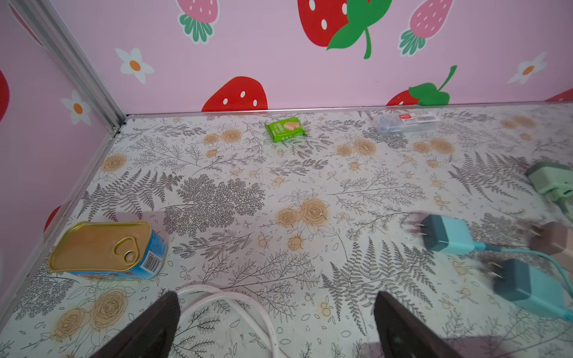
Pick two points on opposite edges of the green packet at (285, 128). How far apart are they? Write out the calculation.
Physical span ≈ 6.5 cm
Opposite edges: (269, 133), (301, 125)
Span in the image = √((301 − 269)² + (133 − 125)²) = 33 px
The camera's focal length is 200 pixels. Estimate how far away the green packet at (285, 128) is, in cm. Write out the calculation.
Distance = focal length × physical span ÷ span in the image = 200 × 6.5 ÷ 33 = 39.4 cm
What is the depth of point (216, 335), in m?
0.22
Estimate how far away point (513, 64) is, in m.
0.43
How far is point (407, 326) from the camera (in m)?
0.07
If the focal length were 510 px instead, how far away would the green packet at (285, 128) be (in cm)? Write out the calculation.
Distance = focal length × physical span ÷ span in the image = 510 × 6.5 ÷ 33 = 100.5 cm
